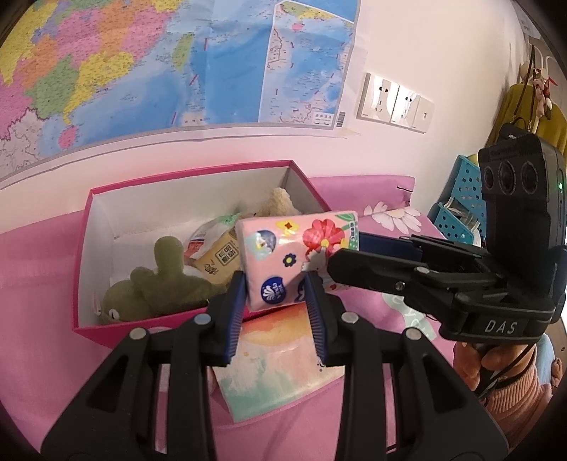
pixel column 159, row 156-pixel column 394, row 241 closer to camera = pixel column 394, row 241
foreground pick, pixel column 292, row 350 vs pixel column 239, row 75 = pixel column 292, row 350
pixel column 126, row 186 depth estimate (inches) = 8.7
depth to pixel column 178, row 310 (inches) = 6.4
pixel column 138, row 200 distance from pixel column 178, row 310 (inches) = 6.4
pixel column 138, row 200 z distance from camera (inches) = 9.6
